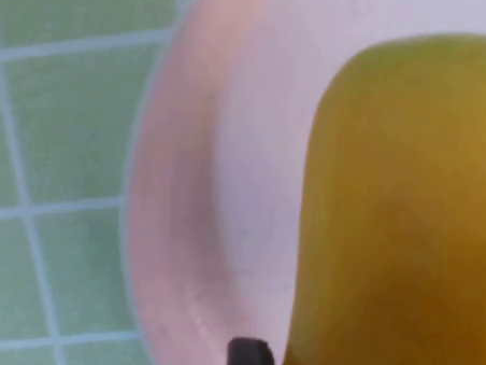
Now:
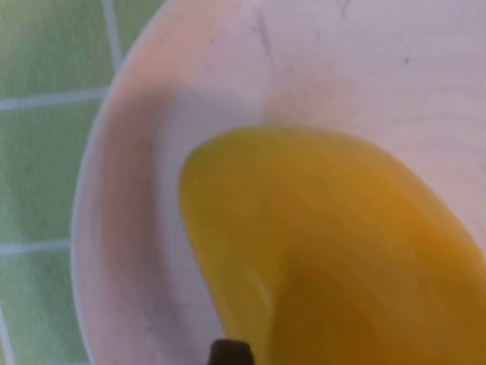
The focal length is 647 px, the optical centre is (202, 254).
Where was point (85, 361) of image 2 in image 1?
[131, 328]
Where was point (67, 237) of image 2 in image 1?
[117, 194]
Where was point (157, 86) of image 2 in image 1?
[222, 29]
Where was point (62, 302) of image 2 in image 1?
[109, 265]
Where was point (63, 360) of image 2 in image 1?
[108, 327]
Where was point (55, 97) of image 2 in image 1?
[110, 42]
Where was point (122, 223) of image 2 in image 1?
[177, 180]
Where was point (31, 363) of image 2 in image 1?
[74, 329]
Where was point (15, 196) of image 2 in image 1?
[63, 150]
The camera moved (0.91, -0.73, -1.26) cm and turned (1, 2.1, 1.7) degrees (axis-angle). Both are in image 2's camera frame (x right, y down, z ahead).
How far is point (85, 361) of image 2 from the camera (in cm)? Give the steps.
Match in image 1: (131, 328)
Lens distortion: small
Corrected for the turn = (131, 328) rotated by (-1, -2.1, -1.7) degrees = (109, 342)
Disparity in x = 109 - 85 = 24 px
Pixels from centre = 109 - 202 = -93 px
Depth = (focal length · move right - pixels from centre · move ahead) / disparity = (647 · 0.91 - (-93) · (-1.26)) / 24 = (588.77 - 117.18) / 24 = 471.59 / 24 = 19.6 cm
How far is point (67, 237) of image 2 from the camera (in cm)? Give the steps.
Match in image 1: (117, 194)
Lens distortion: small
Corrected for the turn = (117, 194) rotated by (-1, -2.1, -1.7) degrees = (91, 208)
Disparity in y = 208 - 237 = -29 px
Pixels from centre = 208 - 254 = -46 px
Depth = (focal length · move down - pixels from centre · move ahead) / disparity = (647 · (-0.73) - (-46) · (-1.26)) / (-29) = (-472.31 - 57.96) / (-29) = -530.27 / (-29) = 18.3 cm
